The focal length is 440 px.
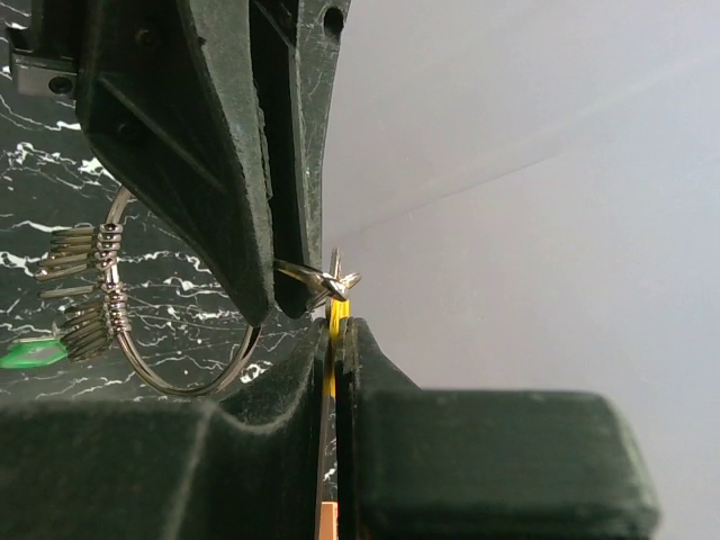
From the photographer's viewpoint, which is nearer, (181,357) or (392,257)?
(181,357)

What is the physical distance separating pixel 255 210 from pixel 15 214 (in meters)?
0.488

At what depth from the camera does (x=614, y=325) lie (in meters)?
0.622

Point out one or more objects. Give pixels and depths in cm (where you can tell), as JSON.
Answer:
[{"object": "keyring", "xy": [180, 380]}, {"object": "yellow-orange key", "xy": [333, 338], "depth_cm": 13.0}, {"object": "green key", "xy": [28, 354]}]

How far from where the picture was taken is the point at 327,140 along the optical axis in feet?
2.756

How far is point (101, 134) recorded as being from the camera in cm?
13.2

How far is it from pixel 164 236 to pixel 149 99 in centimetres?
53.3

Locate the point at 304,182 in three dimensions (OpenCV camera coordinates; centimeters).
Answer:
(-1.6, -2.5, 12.2)

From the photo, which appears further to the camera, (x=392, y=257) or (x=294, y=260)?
(x=392, y=257)

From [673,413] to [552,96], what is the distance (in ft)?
1.567

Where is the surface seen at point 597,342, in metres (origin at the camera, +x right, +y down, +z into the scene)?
(0.341, 0.098, 0.632)

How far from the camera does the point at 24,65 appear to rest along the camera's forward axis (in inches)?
4.73

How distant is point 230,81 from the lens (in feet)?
0.340

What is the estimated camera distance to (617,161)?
2.035 ft

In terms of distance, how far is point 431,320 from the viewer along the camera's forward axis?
2.457ft

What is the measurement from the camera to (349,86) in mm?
816

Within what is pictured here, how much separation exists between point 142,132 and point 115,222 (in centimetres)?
4.5

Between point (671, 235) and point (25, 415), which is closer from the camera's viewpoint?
point (25, 415)
